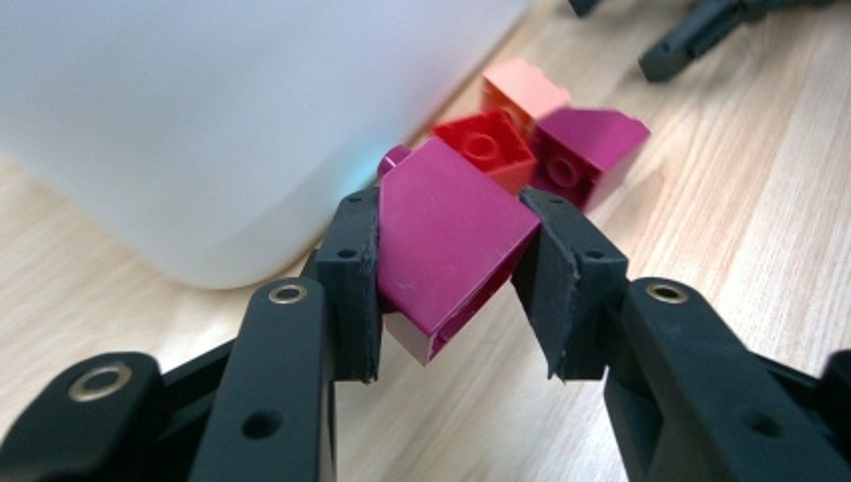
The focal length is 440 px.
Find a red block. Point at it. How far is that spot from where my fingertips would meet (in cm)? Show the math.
Where the fingertips would meet: pixel (444, 222), depth: about 10.8 cm
Red block: pixel (482, 135), depth: about 17.2 cm
Ahead = object depth - fingertip depth = 17.2 - 10.8 = 6.4 cm
Right of the fingertips: about 1.8 cm
Down from the fingertips: about -3.7 cm
Distance = sqrt(ahead^2 + right^2 + down^2) = sqrt(6.4^2 + 1.8^2 + (-3.7)^2) = 7.6 cm
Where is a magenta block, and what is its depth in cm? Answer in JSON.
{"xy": [456, 225], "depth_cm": 9.6}
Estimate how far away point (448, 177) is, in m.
0.103
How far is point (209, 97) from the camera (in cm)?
9.3
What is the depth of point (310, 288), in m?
0.076
